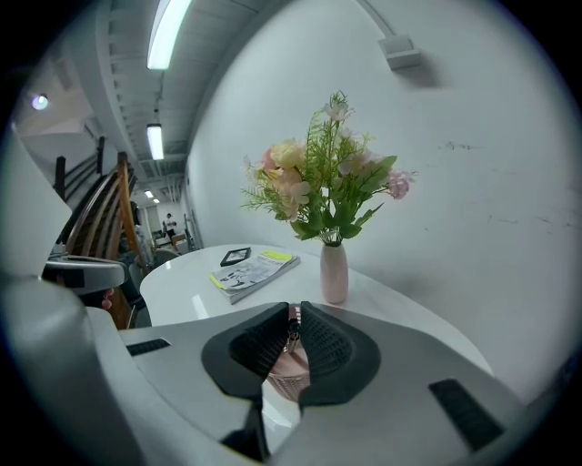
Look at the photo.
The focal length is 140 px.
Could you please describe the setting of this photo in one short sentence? It is an indoor room with white walls and long ceiling lights.
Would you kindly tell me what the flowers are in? A pink vase
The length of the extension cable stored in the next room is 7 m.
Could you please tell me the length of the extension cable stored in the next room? 7 m
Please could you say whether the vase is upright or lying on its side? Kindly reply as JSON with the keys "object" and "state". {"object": "vase", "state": "upright"}
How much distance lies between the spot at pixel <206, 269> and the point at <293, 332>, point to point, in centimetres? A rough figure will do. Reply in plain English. Straight-line distance, the spot at pixel <206, 269> to the point at <293, 332>: 56 centimeters.
